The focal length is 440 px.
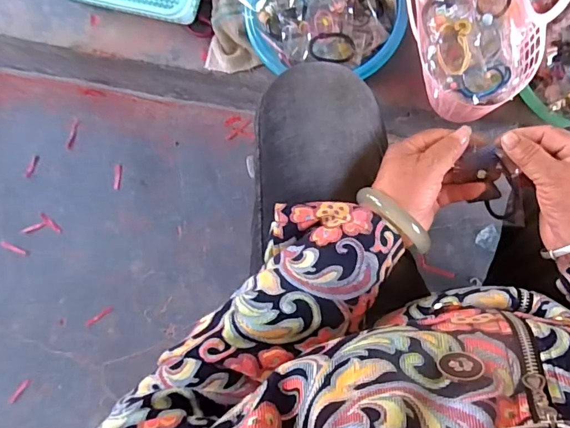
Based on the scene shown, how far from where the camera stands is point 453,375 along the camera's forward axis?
21.2 centimetres

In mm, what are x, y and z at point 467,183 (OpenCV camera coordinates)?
(163, -27, 373)

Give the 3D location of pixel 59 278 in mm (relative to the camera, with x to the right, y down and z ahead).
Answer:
(-436, 135, 980)

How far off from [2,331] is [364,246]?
909 millimetres

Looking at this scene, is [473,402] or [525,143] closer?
[473,402]

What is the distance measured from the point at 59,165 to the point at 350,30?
66.6cm

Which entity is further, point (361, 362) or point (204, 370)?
point (204, 370)

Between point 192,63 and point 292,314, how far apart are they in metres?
0.541

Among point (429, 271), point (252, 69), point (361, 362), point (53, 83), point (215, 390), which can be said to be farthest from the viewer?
point (53, 83)

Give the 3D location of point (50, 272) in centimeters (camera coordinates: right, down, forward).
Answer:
(-45.3, 12.2, 98.3)

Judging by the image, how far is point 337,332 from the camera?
13.03 inches

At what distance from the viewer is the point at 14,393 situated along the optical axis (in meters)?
0.980

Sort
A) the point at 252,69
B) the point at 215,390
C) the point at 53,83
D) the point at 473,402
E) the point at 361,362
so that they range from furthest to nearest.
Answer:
1. the point at 53,83
2. the point at 252,69
3. the point at 215,390
4. the point at 361,362
5. the point at 473,402

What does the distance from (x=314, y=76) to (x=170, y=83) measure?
531mm

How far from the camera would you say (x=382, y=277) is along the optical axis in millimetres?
353

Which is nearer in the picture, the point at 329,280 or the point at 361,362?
the point at 361,362

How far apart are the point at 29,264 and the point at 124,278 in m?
0.197

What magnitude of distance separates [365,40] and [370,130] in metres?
0.282

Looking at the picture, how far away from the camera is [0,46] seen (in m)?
0.909

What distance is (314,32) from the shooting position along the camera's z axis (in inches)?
25.01

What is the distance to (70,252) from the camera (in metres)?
0.981

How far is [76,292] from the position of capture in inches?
38.16

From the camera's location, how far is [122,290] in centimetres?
94.6
